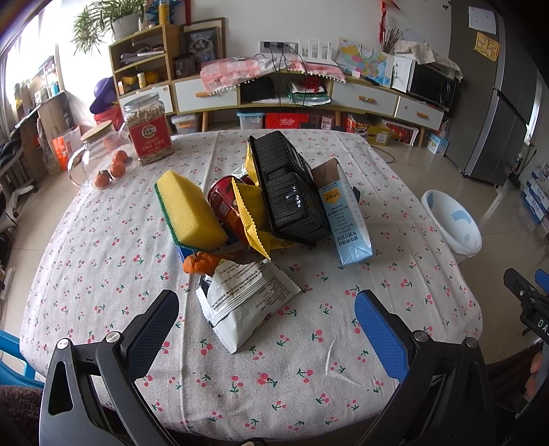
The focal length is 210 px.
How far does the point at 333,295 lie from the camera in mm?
220

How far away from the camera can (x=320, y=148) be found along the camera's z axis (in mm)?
440

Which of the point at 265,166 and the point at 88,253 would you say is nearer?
the point at 265,166

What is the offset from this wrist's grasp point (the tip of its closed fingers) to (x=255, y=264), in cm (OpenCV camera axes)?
(-1.3, -0.2, 7.9)

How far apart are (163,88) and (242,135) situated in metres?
0.913

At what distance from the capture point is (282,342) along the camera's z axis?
18.6 centimetres

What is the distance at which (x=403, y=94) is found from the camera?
3.167 ft

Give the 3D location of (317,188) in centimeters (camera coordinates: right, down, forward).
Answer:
(5.7, -5.0, 23.6)

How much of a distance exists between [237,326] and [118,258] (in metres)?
0.201

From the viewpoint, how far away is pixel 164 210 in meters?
0.189

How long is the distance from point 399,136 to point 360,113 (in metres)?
0.384

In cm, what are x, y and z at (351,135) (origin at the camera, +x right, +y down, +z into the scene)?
(23.6, -27.1, 51.6)

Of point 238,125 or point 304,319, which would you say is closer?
point 304,319

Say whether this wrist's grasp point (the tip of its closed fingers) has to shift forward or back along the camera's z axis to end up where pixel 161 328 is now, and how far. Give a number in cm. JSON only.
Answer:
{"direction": "back", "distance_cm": 4.9}

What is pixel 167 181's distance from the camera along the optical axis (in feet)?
0.650

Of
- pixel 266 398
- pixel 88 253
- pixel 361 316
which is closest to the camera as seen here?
pixel 361 316

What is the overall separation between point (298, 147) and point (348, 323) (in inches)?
14.64

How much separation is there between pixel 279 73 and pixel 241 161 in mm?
968

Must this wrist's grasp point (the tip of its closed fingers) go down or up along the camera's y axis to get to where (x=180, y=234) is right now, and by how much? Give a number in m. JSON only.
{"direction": "up", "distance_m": 0.032}

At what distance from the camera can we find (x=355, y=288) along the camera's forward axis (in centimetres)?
22.4

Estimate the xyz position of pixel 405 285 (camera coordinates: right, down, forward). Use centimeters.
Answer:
(17.5, 6.9, 22.2)

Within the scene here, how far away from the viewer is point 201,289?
196 mm

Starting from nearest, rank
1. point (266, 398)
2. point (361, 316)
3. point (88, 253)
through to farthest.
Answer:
point (361, 316) → point (266, 398) → point (88, 253)

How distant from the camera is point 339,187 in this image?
22.1 centimetres

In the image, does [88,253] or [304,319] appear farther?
[88,253]

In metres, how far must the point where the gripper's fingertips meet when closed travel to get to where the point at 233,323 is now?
0.077

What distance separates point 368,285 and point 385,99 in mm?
1369
